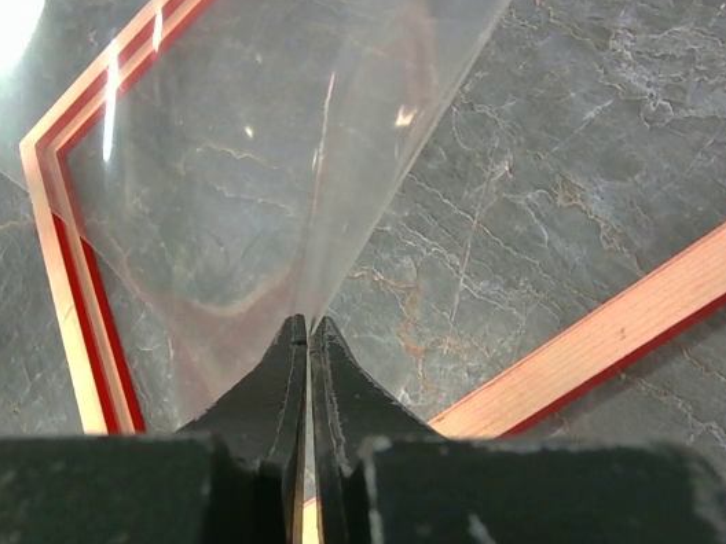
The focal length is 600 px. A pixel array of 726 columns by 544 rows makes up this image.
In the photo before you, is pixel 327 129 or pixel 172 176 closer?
pixel 327 129

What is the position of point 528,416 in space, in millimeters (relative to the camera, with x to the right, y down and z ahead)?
(54, 47, 200)

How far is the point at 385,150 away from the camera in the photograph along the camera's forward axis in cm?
27.8

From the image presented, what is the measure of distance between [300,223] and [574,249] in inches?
4.96

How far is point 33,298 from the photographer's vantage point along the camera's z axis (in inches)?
14.80

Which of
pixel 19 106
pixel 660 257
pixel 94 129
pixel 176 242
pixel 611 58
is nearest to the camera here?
pixel 660 257

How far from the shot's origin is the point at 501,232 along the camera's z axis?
0.242m

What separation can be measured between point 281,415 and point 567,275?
16.7 centimetres

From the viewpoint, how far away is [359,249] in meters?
0.270

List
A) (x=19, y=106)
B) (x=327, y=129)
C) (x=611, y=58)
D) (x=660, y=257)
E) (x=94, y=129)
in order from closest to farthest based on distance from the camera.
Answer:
(x=660, y=257)
(x=611, y=58)
(x=327, y=129)
(x=94, y=129)
(x=19, y=106)

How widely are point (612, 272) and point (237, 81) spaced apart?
230mm

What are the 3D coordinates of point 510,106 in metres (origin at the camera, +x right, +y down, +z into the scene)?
(0.062, -0.070, 0.255)

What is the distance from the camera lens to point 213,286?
30.5 cm

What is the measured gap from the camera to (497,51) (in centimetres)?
26.5

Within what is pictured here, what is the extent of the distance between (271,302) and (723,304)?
181 millimetres

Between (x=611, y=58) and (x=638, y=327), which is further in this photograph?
(x=611, y=58)

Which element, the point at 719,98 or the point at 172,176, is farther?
the point at 172,176

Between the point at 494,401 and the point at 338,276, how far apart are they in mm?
96

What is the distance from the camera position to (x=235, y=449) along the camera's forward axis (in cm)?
6.9

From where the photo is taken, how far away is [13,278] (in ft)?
1.292

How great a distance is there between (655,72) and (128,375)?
285mm

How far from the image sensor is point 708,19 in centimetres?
22.7

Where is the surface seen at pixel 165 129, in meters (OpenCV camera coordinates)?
(-0.122, -0.088, 0.357)
